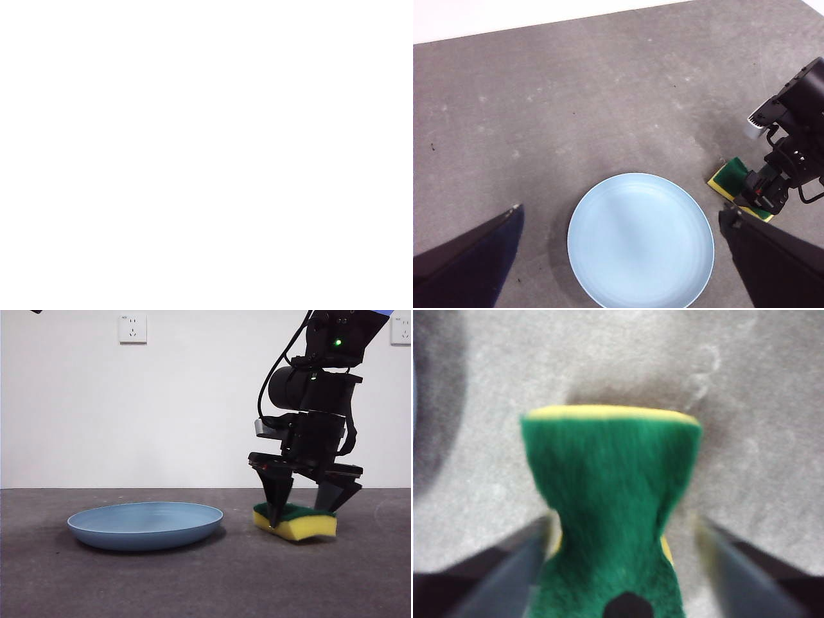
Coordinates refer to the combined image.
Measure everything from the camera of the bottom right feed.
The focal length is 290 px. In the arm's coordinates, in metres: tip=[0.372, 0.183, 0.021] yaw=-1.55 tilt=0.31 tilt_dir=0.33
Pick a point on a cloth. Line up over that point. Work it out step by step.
Cloth: at (611, 502)
Where the gripper would land: (623, 519)
Offset right in the image ≈ -0.002 m
Offset up in the image ≈ 0.013 m
Image right, in the arm's axes = (cos(yaw), sin(yaw)) = (cos(-1.55), sin(-1.55)) = (0.021, -1.000)
Image up, in the arm's axes = (-sin(yaw), cos(yaw)) = (1.000, 0.021)
Move = offset right * image right + offset up * image up = -0.002 * (0.021, -1.000) + 0.013 * (1.000, 0.021) = (0.013, 0.002) m
Target = tip + move = (0.372, 0.183) + (0.013, 0.002) = (0.385, 0.185) m
Length of the move = sqrt(0.013^2 + 0.002^2) = 0.013 m
Already lined up (within 0.02 m)? 0.013 < 0.02, so yes
